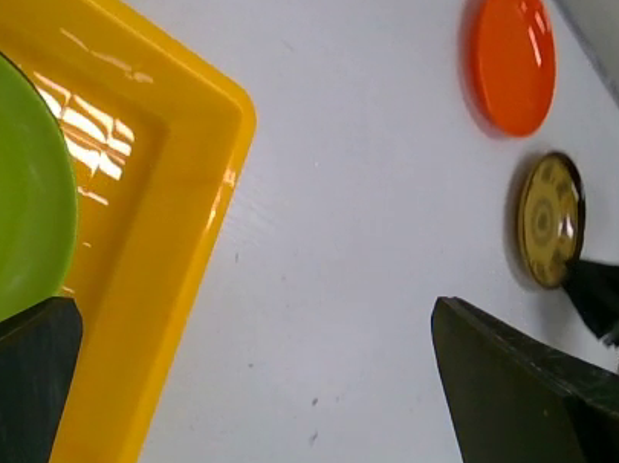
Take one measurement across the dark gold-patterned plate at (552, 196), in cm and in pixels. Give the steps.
Physical size ≈ 14.7 cm
Edges: (550, 153), (550, 288)
Apparent size = 288 − 153 = 135 px
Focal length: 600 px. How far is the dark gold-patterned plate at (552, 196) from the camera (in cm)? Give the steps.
Depth = focal length × physical size ÷ apparent size = 600 × 14.7 ÷ 135 = 65.3 cm
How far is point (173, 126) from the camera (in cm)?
33.2
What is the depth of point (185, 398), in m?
0.363
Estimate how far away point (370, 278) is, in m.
0.469
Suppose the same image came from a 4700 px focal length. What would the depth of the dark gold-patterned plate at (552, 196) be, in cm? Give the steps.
Depth = focal length × physical size ÷ apparent size = 4700 × 14.7 ÷ 135 = 511.8 cm
